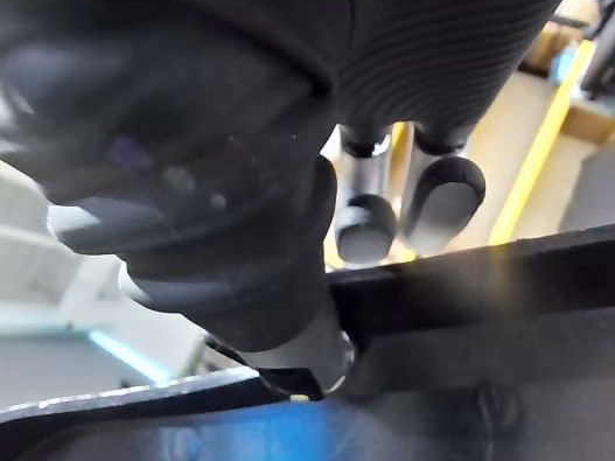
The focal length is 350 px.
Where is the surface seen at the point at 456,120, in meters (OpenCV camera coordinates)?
(0.041, -0.030, 0.099)

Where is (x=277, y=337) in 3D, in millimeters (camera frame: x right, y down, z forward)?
(-7, 25, 82)

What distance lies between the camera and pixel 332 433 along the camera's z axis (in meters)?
0.105

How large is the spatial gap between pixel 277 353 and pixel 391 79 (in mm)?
70

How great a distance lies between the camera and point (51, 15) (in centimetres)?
4.3

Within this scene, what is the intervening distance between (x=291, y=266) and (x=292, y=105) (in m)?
0.029

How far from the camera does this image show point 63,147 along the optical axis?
0.051 m

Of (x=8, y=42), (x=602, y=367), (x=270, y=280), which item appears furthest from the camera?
(x=602, y=367)

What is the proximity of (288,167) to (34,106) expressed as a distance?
0.036 m

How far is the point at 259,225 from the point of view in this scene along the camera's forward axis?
6.5 centimetres

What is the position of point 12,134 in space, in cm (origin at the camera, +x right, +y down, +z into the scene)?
(-4.1, -1.3, 5.0)

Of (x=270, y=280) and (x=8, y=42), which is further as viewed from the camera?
(x=270, y=280)

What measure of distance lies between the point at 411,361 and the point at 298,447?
0.149 feet

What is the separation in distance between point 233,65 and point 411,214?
9.3cm

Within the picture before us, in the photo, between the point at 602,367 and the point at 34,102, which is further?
the point at 602,367

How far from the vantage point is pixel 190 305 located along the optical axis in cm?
7.0

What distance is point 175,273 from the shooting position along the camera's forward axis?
6.8cm

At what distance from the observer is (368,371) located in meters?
0.116

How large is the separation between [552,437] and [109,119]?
0.121 metres

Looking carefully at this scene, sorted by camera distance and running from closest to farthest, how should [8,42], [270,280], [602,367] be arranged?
[8,42], [270,280], [602,367]

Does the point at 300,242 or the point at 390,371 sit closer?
the point at 300,242

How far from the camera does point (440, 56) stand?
76 millimetres

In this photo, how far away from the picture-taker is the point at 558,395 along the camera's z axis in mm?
94
